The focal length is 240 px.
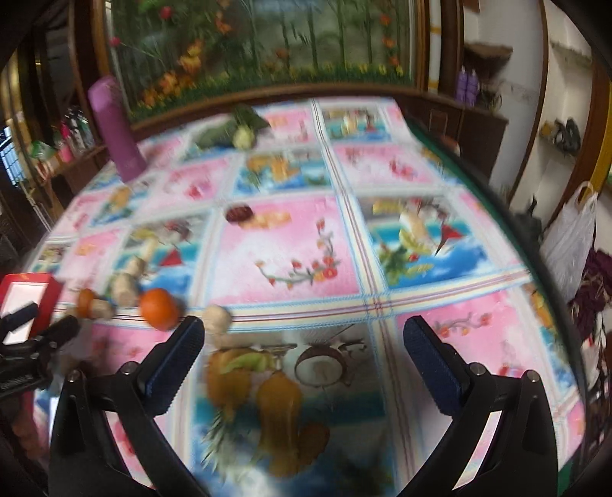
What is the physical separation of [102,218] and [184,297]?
0.907 feet

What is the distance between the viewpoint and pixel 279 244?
0.217 meters

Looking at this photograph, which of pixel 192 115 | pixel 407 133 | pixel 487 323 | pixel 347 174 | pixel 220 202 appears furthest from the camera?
pixel 192 115

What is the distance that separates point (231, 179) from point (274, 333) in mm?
233

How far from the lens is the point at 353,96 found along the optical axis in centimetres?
98.9

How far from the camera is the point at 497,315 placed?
0.145m

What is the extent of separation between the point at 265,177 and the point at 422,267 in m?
0.225

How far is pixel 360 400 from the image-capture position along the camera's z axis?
0.123 m

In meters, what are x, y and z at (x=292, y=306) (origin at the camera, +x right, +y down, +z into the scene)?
(-0.008, 0.041, 0.173)

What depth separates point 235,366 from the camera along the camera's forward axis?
14.3cm

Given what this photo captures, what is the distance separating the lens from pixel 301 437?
10.9cm

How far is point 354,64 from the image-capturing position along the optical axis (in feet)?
3.092

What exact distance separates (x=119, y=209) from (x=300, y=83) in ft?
3.603

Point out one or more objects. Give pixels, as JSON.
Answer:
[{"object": "white plastic carrier bag", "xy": [574, 225]}]

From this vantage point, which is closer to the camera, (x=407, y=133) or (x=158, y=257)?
(x=158, y=257)

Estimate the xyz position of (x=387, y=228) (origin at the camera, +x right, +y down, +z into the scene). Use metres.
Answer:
(0.084, -0.024, 0.223)

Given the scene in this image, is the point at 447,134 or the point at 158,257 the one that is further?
the point at 447,134

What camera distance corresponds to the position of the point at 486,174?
44.48 inches
